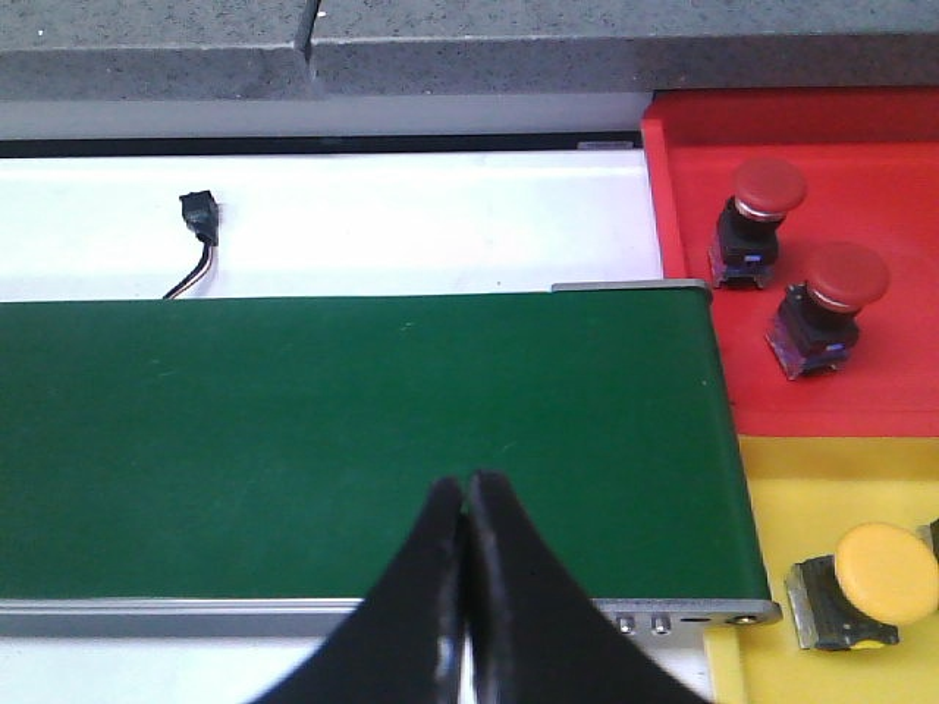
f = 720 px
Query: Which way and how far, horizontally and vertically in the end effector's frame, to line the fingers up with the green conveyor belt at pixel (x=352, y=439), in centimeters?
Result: left: 5.4 centimetres, then down: 8.6 centimetres
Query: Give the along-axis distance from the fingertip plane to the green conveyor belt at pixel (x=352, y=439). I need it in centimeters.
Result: 18.8 centimetres
